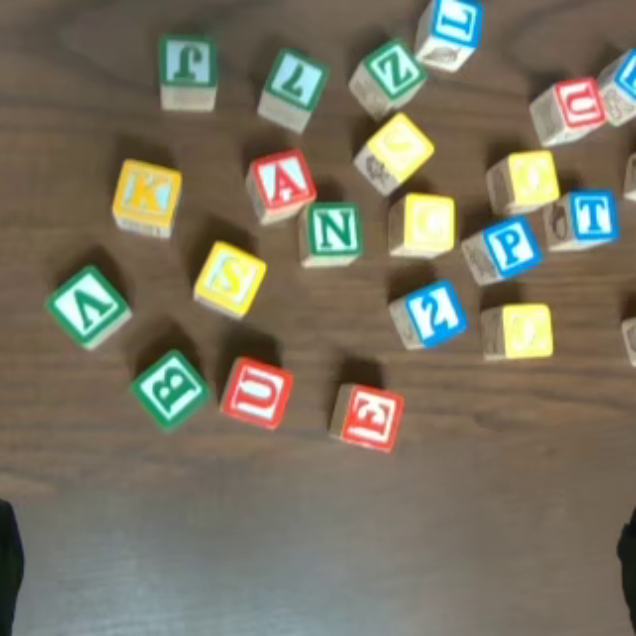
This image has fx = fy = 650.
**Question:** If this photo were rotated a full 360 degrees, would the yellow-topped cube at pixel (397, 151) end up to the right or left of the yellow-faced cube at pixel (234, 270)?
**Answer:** Right

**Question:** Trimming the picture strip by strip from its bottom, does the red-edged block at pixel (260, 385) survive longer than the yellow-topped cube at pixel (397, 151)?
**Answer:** No

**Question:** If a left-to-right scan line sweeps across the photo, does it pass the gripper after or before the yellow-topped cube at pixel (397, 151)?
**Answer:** Before

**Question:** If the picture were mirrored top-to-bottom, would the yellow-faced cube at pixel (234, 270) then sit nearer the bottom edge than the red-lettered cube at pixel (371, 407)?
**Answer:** Yes

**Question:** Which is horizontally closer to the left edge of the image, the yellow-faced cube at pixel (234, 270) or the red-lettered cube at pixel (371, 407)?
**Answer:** The yellow-faced cube

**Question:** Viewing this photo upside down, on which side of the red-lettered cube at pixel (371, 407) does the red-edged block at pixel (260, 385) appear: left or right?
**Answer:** Right

